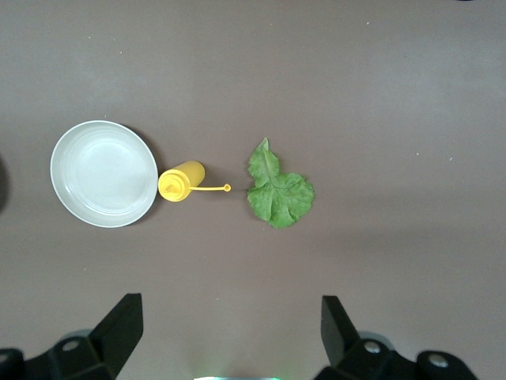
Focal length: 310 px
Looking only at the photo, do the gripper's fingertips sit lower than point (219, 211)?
yes
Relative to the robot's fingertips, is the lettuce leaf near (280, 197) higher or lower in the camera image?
higher
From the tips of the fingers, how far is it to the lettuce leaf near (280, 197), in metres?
approx 0.421 metres
